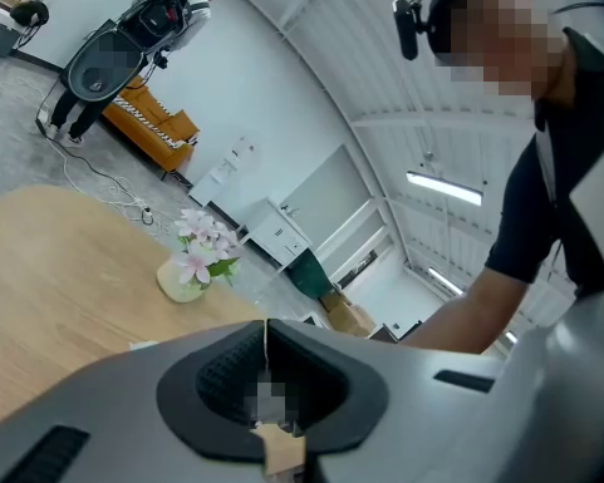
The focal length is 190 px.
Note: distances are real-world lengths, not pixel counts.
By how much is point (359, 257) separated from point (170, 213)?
14.545 feet

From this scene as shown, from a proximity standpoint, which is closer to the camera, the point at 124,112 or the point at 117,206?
the point at 117,206

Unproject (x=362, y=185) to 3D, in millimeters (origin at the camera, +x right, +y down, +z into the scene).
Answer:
(1319, -1200, 3978)

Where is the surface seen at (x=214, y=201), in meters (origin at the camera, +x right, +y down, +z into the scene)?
(-1.377, -0.640, 2.723)

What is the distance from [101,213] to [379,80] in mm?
3057

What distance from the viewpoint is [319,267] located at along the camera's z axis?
3511mm

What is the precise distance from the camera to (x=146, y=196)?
50.89 inches

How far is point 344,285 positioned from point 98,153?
568.0 centimetres

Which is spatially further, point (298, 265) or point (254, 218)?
point (298, 265)

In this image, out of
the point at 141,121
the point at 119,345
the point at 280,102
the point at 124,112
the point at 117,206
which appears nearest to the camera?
the point at 119,345

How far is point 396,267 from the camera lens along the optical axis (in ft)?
18.189

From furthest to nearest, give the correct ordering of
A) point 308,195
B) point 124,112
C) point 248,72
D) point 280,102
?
point 308,195 → point 280,102 → point 248,72 → point 124,112

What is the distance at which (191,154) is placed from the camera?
226.3cm

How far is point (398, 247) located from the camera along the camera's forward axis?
525.6 cm

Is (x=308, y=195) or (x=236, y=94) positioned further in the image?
(x=308, y=195)

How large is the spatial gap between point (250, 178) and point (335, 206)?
188.1 cm

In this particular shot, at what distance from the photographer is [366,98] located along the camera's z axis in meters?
2.437

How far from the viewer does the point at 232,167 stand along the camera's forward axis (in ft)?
7.740

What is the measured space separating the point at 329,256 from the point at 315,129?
2779 millimetres

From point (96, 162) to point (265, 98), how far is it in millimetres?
2402

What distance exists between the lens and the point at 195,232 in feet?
1.009

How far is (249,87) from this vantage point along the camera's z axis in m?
2.185

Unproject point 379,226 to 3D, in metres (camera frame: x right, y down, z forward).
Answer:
(2.025, -0.377, 4.849)
